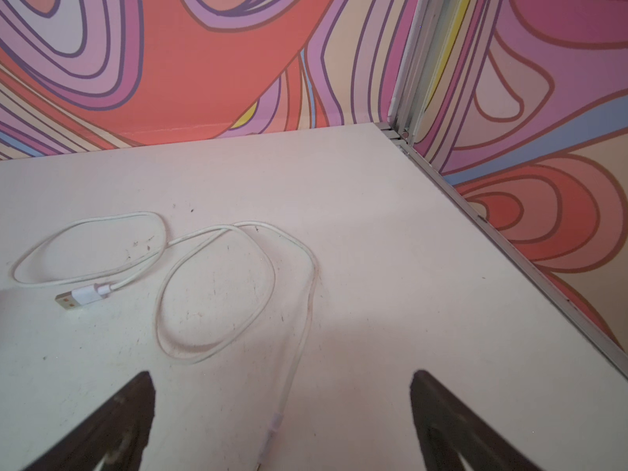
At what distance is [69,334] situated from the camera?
0.162m

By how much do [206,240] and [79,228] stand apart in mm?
128

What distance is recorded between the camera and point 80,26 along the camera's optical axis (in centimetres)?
27.3

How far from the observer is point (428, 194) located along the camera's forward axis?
29.5 centimetres

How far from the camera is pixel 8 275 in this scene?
0.185 metres

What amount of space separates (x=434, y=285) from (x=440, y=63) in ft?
1.035

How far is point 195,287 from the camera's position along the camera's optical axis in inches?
7.72

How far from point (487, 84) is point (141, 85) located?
42.2 centimetres

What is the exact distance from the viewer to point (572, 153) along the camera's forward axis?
0.833 feet

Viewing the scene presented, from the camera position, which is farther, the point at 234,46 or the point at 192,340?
the point at 234,46

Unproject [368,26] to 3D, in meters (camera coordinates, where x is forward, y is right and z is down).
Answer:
(0.363, 0.071, -0.261)

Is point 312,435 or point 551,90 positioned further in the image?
point 551,90

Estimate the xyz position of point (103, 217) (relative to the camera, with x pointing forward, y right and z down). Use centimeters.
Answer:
(23.5, -20.7, -1.7)

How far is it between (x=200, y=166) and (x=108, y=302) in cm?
18.0

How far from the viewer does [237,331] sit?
0.175m

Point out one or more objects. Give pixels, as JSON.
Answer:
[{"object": "thin white cable", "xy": [311, 294]}]

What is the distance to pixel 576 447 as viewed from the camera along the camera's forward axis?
0.154 metres

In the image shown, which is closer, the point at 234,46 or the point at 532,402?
the point at 532,402
